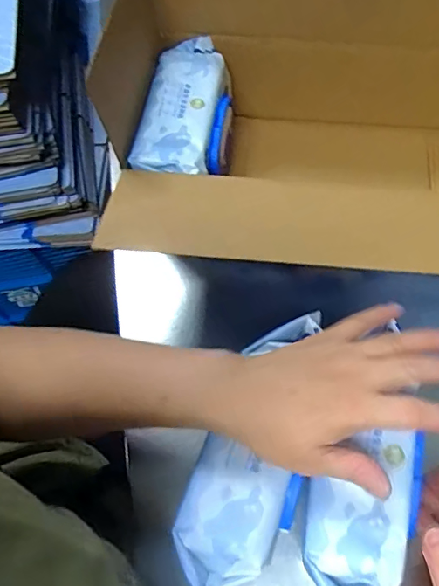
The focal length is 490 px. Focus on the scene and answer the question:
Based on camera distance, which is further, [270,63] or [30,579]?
[270,63]

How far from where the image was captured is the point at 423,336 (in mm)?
310

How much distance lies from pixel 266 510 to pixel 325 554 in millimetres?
46

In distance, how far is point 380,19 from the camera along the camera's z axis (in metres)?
0.484

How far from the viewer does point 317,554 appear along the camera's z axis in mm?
309

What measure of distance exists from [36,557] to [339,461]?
167 mm

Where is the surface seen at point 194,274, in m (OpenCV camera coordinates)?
(-0.021, -0.020, 0.533)

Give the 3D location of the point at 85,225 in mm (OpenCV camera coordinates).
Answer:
(-212, -112, 841)

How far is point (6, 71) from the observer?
22.64 inches

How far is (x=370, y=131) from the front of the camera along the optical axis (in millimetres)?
597

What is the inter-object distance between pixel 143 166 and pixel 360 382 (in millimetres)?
288

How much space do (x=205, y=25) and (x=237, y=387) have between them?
16.68 inches

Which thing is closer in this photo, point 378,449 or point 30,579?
point 30,579

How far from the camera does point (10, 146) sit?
648 mm

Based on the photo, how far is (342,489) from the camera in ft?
1.070

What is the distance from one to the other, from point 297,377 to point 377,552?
123 millimetres

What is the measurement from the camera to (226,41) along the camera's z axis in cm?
55.1

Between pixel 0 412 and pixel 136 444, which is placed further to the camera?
pixel 136 444

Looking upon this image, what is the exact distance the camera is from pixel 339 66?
0.546 m

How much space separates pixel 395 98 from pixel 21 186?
521mm

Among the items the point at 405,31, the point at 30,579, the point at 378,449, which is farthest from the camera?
the point at 405,31

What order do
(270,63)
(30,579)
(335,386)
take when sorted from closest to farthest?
(30,579) → (335,386) → (270,63)

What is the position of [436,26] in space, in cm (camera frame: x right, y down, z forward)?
(23.4, -28.2, 47.8)
